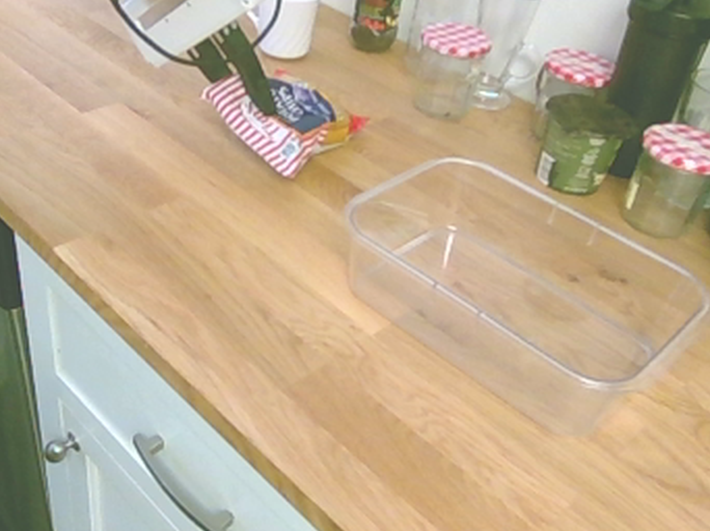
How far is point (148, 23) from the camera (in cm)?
83.9
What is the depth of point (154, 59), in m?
0.868
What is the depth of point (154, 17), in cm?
82.6
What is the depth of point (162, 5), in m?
0.804
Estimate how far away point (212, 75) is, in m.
0.837
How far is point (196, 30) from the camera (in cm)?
79.3
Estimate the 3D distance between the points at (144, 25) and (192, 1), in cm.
9.7
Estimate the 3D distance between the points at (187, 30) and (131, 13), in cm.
7.9
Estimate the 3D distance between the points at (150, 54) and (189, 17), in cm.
9.8
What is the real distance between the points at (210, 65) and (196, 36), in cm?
3.8
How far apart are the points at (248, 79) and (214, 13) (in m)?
0.075
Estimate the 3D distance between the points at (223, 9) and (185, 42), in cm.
8.2
